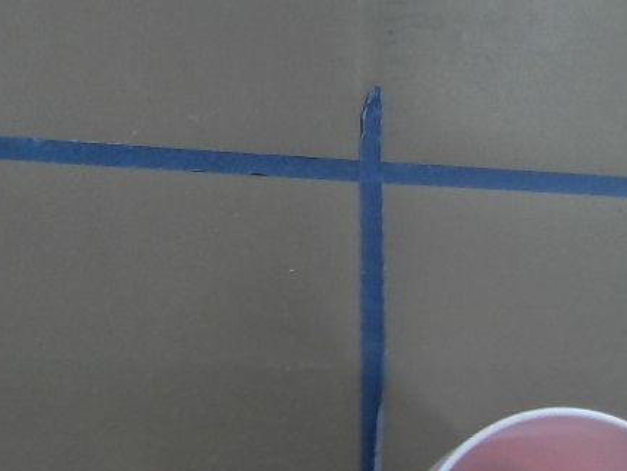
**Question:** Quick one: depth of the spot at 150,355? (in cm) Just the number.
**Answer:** 25.2

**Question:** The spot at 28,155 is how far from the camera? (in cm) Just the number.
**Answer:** 27.1

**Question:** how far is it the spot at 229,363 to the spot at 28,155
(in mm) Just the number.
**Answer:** 113

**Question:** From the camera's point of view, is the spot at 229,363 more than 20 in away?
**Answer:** Nope.

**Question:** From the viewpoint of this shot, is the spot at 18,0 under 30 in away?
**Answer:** Yep.

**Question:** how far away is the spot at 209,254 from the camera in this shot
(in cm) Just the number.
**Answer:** 26.6

